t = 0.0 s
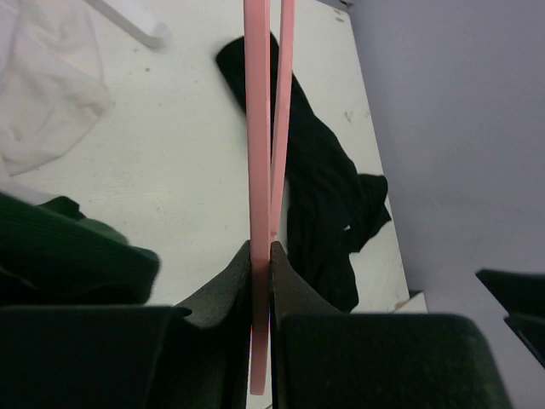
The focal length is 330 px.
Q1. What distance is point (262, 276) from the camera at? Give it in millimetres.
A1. Looks like 117 millimeters.

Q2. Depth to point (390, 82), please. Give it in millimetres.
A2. Roughly 794 millimeters from the viewpoint.

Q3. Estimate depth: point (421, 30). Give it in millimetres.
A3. About 728 millimeters from the camera.

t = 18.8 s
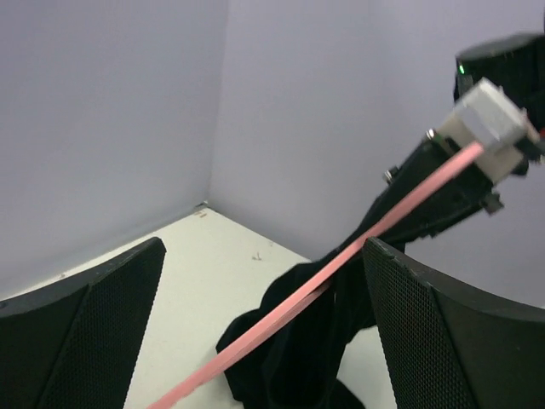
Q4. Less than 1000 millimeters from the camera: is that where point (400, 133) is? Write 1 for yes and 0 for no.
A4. 1

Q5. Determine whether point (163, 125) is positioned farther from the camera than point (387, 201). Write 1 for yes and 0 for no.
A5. 1

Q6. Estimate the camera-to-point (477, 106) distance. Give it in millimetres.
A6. Maybe 205 millimeters.

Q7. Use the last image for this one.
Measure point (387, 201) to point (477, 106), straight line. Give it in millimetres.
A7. roughly 102 millimeters

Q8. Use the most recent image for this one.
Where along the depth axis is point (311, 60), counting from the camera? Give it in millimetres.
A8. It's about 780 millimeters away.

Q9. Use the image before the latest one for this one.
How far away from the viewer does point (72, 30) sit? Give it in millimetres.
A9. 371 millimeters, roughly.

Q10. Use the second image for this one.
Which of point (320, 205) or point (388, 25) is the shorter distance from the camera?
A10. Point (388, 25) is nearer the lens.

